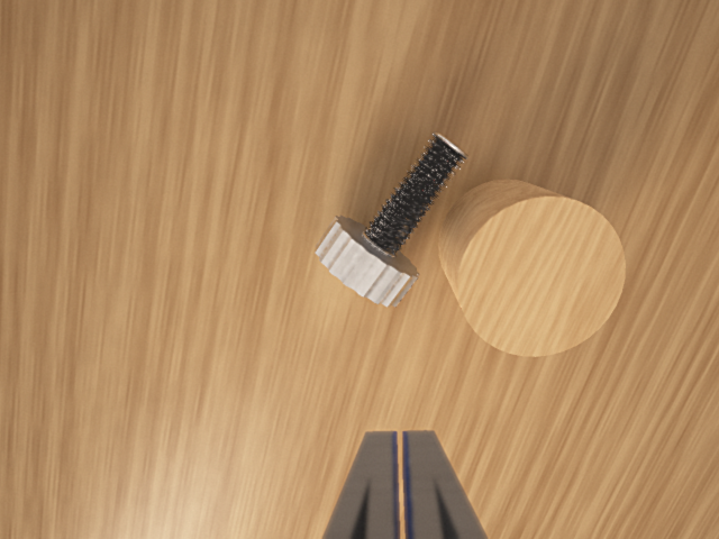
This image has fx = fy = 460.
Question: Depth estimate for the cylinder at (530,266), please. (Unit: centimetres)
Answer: roughly 14.0 cm

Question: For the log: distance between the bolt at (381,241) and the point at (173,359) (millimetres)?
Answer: roughly 112 mm

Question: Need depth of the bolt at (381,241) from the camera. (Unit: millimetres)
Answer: roughly 165 mm

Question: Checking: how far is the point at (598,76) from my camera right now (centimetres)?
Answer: roughly 16.8 cm

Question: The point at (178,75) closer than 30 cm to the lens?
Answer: yes

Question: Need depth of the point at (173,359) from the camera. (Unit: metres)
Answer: roughly 0.210 m

